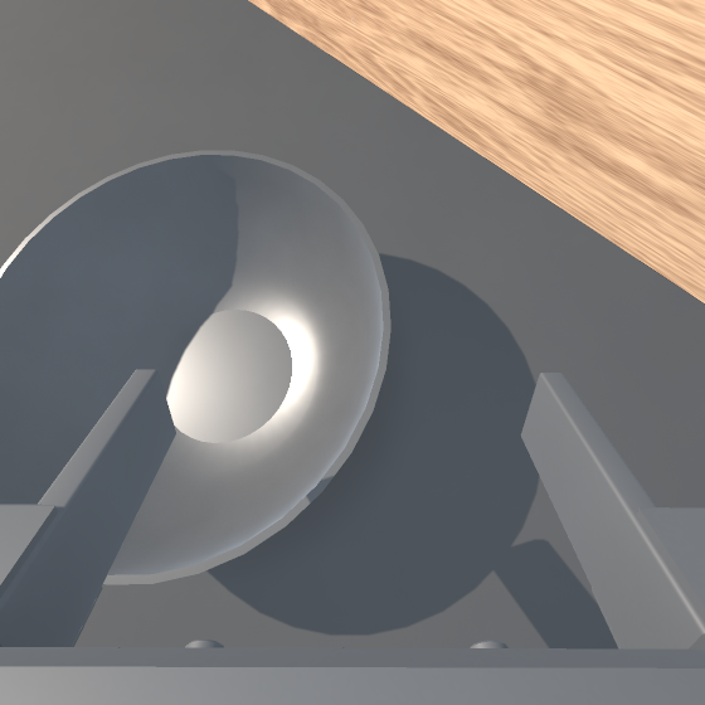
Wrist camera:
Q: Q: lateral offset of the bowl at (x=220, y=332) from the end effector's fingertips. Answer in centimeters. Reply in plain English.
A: Best guess: 7.5 centimetres left.
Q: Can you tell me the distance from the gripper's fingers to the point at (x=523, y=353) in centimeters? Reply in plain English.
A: Approximately 13.7 centimetres.
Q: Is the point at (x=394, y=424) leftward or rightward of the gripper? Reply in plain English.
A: The answer is right.
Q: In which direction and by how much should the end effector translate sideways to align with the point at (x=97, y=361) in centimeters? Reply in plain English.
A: About 13.9 centimetres left, I think.
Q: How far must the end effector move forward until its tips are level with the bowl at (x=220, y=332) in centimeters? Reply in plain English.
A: Roughly 12.0 centimetres.
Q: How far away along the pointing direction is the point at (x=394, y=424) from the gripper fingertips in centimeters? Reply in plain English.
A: Around 7.0 centimetres forward.
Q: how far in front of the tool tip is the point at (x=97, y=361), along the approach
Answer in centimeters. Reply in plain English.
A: Roughly 10.0 centimetres ahead of the tips.
